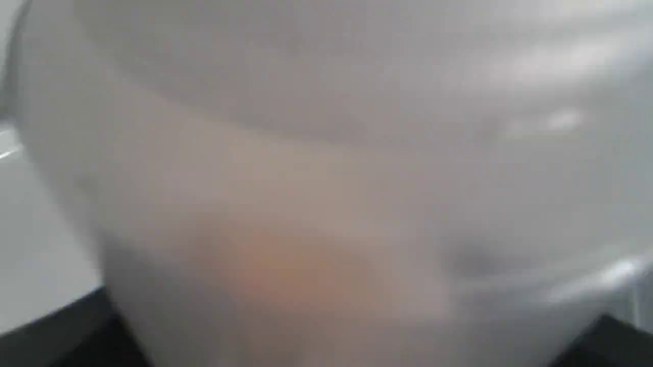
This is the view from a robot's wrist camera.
Looking through the camera, the spot at column 67, row 277 is about 9.6 inches away.
The image puts the spot at column 26, row 277 at a depth of 9.0 inches.
The depth of the spot at column 42, row 252 is 9.2 inches.
The depth of the spot at column 19, row 288 is 8.9 inches.
The camera sees the spot at column 54, row 289 at a depth of 9.3 inches.
In camera coordinates, the spot at column 73, row 265 has a depth of 9.7 inches.
